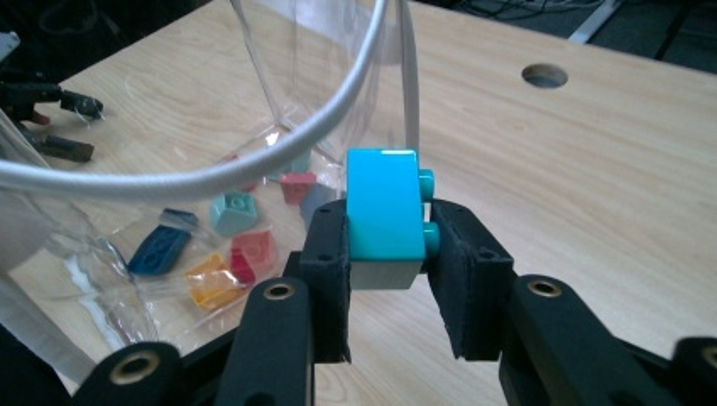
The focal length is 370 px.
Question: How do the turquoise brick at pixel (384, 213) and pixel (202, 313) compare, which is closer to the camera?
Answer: The turquoise brick at pixel (384, 213).

